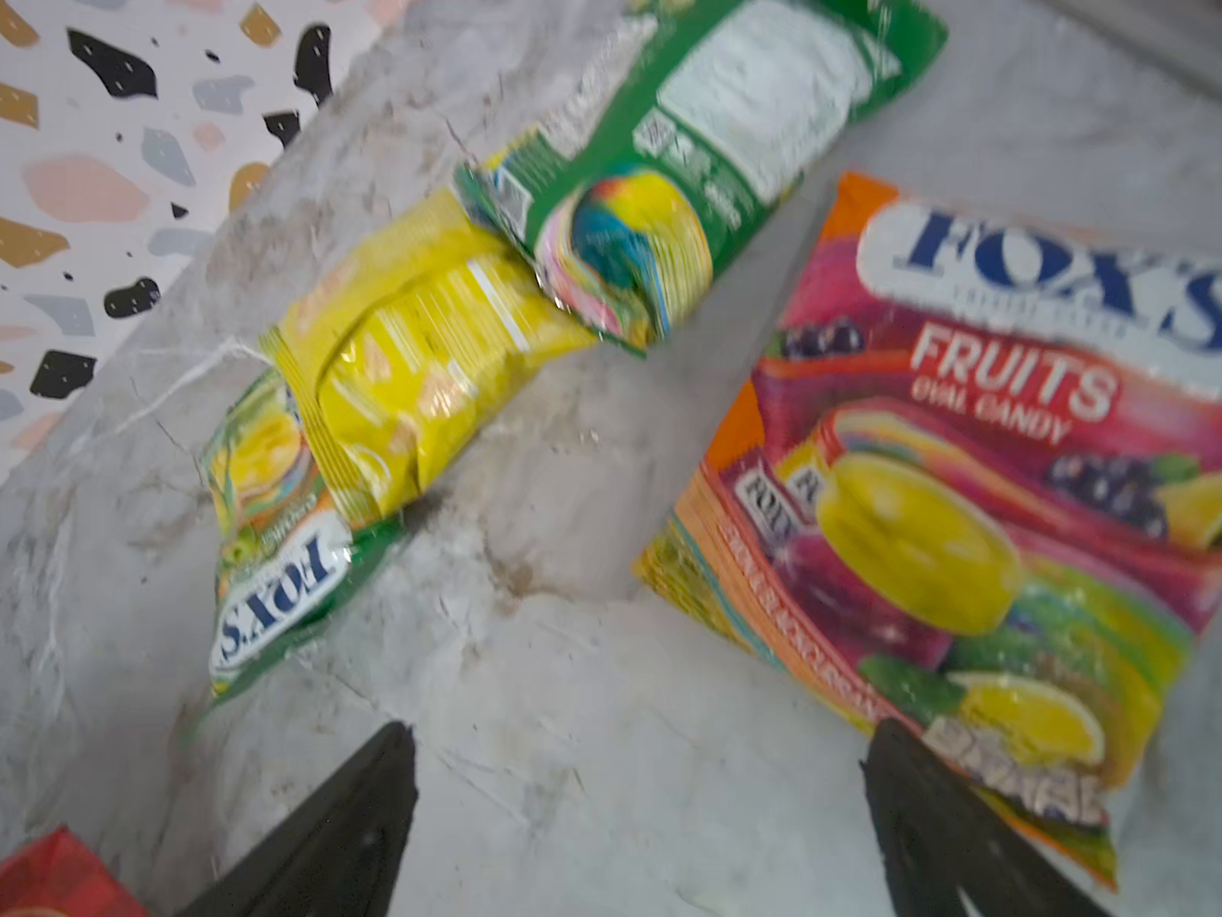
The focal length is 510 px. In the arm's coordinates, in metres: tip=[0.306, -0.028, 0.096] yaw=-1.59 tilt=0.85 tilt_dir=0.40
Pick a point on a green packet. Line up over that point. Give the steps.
Green packet: pixel (722, 90)
Going straight down, the gripper lands at: (752, 695)
Gap right in the picture ≈ 0.009 m, ignoring height (the point only appears left of the landing spot because of the viewpoint)
Gap up in the picture ≈ 0.190 m
Picture right, in the arm's axes = (cos(yaw), sin(yaw)) = (cos(-1.59), sin(-1.59)) = (-0.019, -1.000)
Picture up, in the arm's axes = (-sin(yaw), cos(yaw)) = (1.000, -0.019)
Move = gap right × picture right + gap up × picture up = 0.009 × (-0.019, -1.000) + 0.190 × (1.000, -0.019) = (0.190, -0.013) m
New position = tip + move = (0.306, -0.028) + (0.190, -0.013) = (0.496, -0.041) m
Distance to move = √(0.190² + (-0.013)²) = 0.190 m
Already lined up (within 0.02 m)? 0.190 ≥ 0.02, so no
